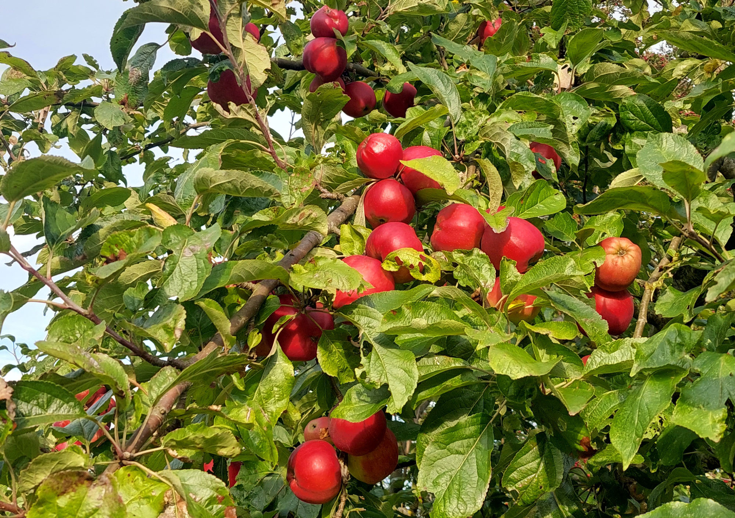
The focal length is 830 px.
the green leaf at 641,411 camera distance - 36.2 inches
camera range to the spot at 112,247 - 40.6 inches
the spot at 476,230 camera distance - 47.6 inches
less depth (the spot at 395,201 vs the spot at 208,436) - The spot at 208,436
the spot at 112,247 to the green leaf at 641,411 dist - 26.0 inches
